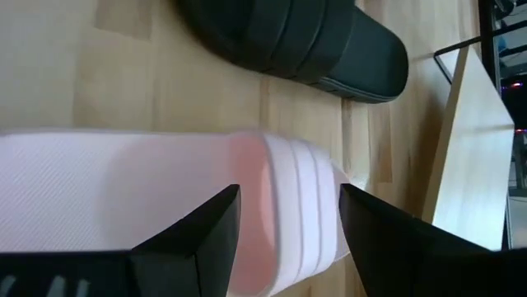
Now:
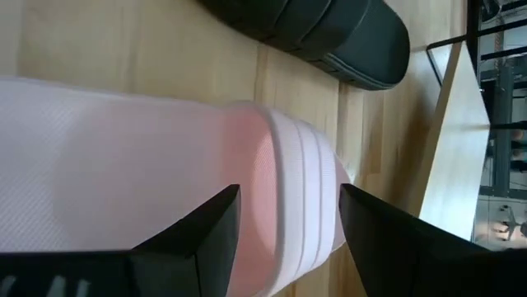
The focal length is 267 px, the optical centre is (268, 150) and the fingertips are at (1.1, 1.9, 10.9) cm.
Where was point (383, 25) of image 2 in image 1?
[377, 41]
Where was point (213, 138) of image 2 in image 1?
[223, 160]
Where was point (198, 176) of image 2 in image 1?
[212, 193]
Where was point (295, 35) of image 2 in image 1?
[288, 67]
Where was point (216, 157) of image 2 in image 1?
[226, 176]
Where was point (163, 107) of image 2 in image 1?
[181, 138]
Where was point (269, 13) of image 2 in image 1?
[263, 51]
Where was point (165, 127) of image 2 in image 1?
[183, 154]
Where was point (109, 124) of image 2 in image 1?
[141, 155]
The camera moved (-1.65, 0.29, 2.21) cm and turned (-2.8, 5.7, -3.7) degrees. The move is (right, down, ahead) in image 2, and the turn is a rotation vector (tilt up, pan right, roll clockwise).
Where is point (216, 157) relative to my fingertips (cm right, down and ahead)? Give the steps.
In image 1: (226, 176)
Lens distortion: small
With the camera's turn undone = (226, 176) rotated by (2.8, -5.7, 3.7) degrees = (197, 160)
Shift in x = 197 - 216 = -19 px
Pixels from centre = 197 - 268 = -71 px
Depth = (focal length * move right - pixels from centre * move ahead) / shift = (267 * (-1.65) - (-71) * 2.21) / (-19) = (-440.55 - (-156.91)) / (-19) = -283.64 / (-19) = 14.9 cm
Right of the camera = (x - centre x) * depth / focal length = (216 - 268) * 14.9 / 267 = -2.9 cm
Down from the camera = (y - centre y) * depth / focal length = (157 - 150) * 14.9 / 267 = 0.4 cm
From the fingertips = (right, down, depth) - fingertips = (-2.9, 0.4, 14.9) - (1.1, 1.9, 10.9) = (-4.0, -1.5, 4.0) cm
If I closed now, would that point be between the fingertips? no
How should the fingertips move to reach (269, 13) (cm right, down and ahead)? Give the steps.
In image 1: (263, 51)
Lens distortion: small
With the camera's turn undone = (263, 51) rotated by (2.8, -5.7, 3.7) degrees = (243, 34)
Shift in x = 243 - 269 = -26 px
Pixels from centre = 243 - 268 = -25 px
Depth = (focal length * move right - pixels from centre * move ahead) / shift = (267 * (-1.65) - (-25) * 2.21) / (-26) = (-440.55 - (-55.25)) / (-26) = -385.3 / (-26) = 14.8 cm
Right of the camera = (x - centre x) * depth / focal length = (269 - 268) * 14.8 / 267 = 0.1 cm
Down from the camera = (y - centre y) * depth / focal length = (13 - 150) * 14.8 / 267 = -7.6 cm
From the fingertips = (right, down, depth) - fingertips = (0.1, -7.6, 14.8) - (1.1, 1.9, 10.9) = (-1.0, -9.5, 3.9) cm
If I closed now, would that point be between the fingertips? no
